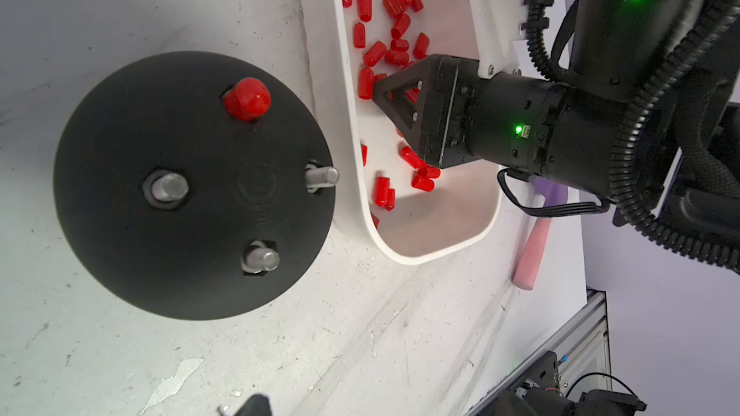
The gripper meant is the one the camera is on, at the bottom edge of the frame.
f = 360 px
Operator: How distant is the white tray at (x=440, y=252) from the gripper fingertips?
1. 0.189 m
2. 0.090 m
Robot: 1.
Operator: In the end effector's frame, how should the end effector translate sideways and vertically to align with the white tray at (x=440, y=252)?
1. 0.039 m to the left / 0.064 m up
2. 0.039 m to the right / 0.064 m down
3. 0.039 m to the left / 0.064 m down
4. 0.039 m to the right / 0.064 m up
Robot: 2.
